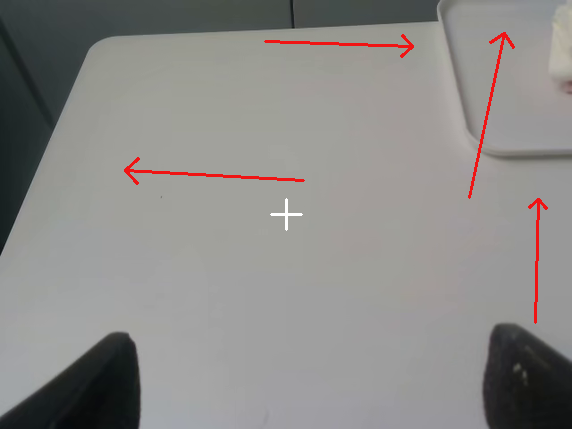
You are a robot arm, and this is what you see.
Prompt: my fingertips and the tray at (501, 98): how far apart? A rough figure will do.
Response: ~43 centimetres

